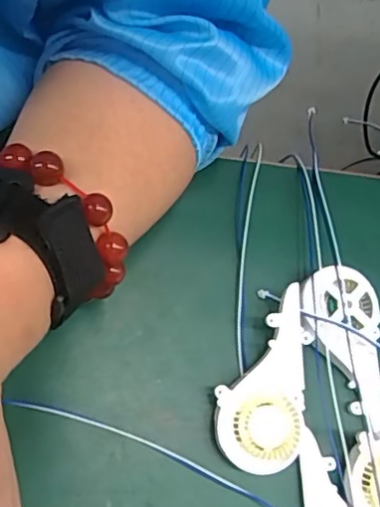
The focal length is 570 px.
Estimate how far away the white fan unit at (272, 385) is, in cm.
29.1
